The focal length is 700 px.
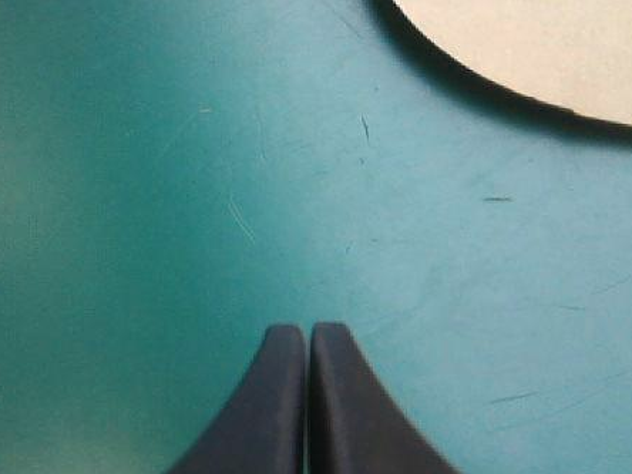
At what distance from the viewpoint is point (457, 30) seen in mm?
256

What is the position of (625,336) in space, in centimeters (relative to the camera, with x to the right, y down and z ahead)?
(9.5, 3.1, 22.3)

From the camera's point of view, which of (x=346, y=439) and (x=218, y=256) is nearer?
(x=346, y=439)

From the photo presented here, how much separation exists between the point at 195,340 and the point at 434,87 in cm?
12.2

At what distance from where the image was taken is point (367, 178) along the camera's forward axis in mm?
244

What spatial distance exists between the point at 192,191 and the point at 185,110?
0.032 meters

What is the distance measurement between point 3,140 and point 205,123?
7.7 centimetres

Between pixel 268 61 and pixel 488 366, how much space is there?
0.133 meters

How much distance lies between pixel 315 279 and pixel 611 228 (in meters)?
0.098

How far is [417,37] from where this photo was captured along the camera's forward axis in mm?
258

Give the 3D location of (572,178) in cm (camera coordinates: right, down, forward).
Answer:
(8.6, -2.0, 23.8)

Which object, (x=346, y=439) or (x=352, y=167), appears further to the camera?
(x=352, y=167)

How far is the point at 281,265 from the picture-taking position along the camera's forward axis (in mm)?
238

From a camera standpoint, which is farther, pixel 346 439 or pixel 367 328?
pixel 367 328

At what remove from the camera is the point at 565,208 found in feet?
0.772

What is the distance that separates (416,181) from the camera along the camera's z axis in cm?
24.3

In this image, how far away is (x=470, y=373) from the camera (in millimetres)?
224

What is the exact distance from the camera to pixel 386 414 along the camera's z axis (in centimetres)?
8.9

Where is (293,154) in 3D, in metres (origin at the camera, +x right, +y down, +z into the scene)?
(-0.008, -0.030, 0.249)

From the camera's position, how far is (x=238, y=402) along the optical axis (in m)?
0.091

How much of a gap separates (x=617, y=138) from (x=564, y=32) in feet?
0.145
